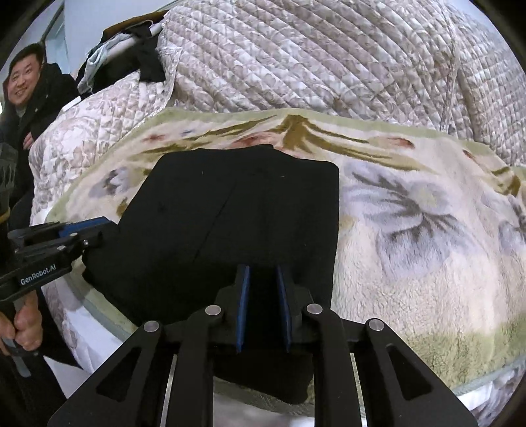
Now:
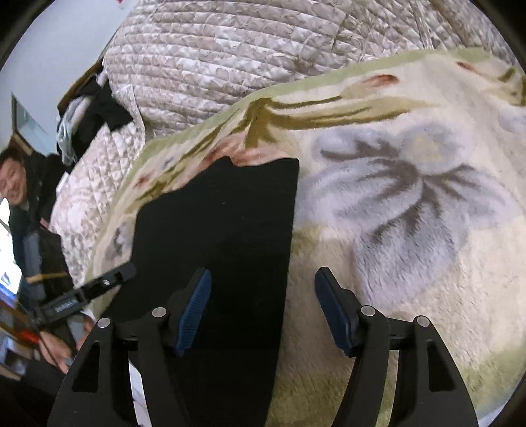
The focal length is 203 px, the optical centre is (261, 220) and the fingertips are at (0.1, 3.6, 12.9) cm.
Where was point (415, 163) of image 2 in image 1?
[418, 203]
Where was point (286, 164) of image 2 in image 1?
[330, 167]
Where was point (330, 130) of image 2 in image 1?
[360, 161]
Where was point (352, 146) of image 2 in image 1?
[376, 178]
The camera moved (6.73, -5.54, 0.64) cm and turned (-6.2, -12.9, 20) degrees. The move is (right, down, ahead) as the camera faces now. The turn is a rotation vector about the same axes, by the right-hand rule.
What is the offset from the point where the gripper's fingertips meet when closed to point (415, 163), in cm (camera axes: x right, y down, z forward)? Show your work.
In image 1: (418, 203)
Lens distortion: too large to triangulate
Depth ≈ 12.1 cm
Right of the camera ≈ 12.0 cm
Down from the camera ≈ -4.5 cm
Offset = (right, down, depth) − fingertips = (12.0, -4.5, 12.1) − (0.1, 3.6, 12.9) = (11.9, -8.1, -0.8) cm
Would closing now pinch that exact spot? no
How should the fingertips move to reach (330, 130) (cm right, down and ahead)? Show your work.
In image 1: (360, 161)
Lens distortion: too large to triangulate
Depth ≈ 19.0 cm
Right of the camera ≈ 7.3 cm
Down from the camera ≈ -9.5 cm
Offset = (right, down, depth) − fingertips = (7.3, -9.5, 19.0) − (0.1, 3.6, 12.9) = (7.2, -13.1, 6.1) cm
Would closing now pinch that exact spot? no
